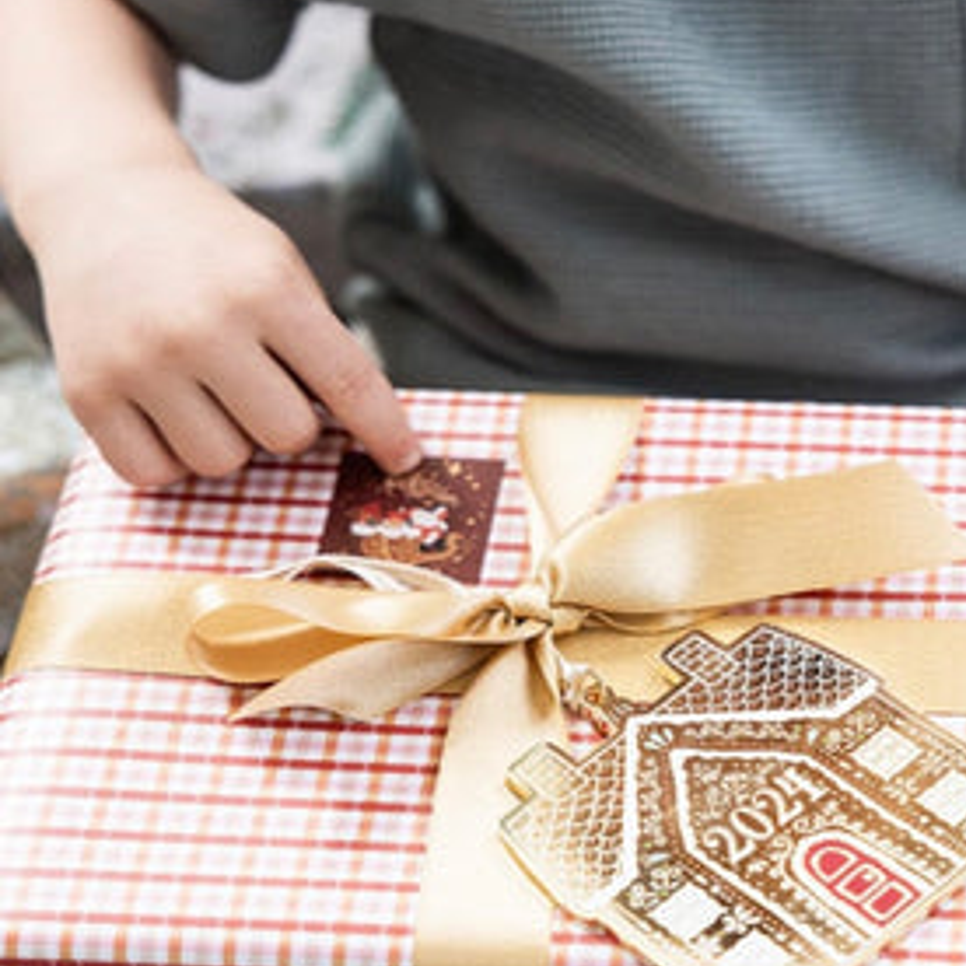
Operator: At what distance from the camera does the small gift tag near (x=764, y=824) appear, in inches?
Robot: 29.3 inches
Operator: Actual length of the ribbon bow near (x=561, y=579), please. Report lengths in inches.
Robot: 6.9 inches
Operator: Find the depth of the ribbon bow near (x=561, y=579). Report lengths in inches.
Robot: 30.7 inches
